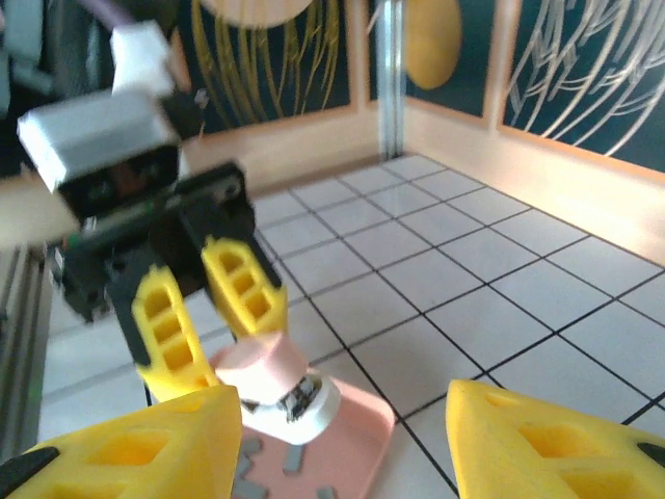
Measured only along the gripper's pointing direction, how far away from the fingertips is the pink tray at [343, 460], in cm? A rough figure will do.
Approx. 16cm
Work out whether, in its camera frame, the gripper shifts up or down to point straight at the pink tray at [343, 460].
Down
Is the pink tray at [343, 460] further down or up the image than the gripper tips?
Down
